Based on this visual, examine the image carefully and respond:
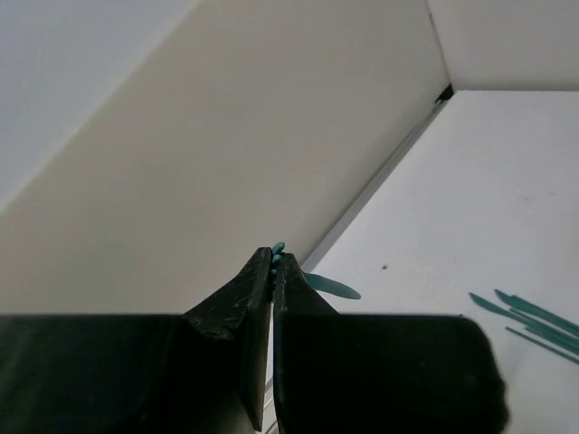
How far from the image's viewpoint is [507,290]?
0.55 meters

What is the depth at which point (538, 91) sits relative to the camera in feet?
2.53

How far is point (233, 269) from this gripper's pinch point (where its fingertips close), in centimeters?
60.2

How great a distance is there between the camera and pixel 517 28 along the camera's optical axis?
28.14 inches

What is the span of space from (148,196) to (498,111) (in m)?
0.77

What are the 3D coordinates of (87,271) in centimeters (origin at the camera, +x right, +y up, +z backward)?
(-32.3, -8.2, -56.4)

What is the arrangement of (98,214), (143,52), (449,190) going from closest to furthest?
(143,52)
(98,214)
(449,190)

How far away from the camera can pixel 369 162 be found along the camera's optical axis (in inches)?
34.20

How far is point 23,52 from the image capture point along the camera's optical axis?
440 millimetres

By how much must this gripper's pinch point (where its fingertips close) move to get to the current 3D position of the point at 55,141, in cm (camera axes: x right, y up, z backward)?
(-31.7, 12.6, -33.7)

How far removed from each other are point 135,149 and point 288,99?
29.5 cm

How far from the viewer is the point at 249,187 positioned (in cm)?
69.2

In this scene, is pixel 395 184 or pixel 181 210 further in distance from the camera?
pixel 395 184

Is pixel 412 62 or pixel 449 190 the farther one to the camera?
pixel 412 62

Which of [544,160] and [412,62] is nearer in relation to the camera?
[544,160]

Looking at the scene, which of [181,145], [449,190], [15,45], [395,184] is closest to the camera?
[15,45]

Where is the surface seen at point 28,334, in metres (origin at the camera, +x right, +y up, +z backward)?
(-0.025, -0.011, -0.033)

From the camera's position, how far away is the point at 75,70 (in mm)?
474

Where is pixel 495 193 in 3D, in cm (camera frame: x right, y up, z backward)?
(39.2, 5.2, -67.2)

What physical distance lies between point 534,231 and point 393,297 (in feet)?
0.85

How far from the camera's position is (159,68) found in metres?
0.53

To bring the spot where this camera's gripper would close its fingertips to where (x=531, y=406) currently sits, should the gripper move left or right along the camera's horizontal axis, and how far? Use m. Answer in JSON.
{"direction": "right", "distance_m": 0.316}

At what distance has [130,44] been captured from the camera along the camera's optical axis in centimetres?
50.3

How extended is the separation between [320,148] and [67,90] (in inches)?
18.42

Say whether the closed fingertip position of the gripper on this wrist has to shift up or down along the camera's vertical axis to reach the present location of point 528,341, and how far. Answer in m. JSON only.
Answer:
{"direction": "down", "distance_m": 0.154}

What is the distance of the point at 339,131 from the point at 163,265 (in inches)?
18.07

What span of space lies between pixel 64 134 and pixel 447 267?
64.3 cm
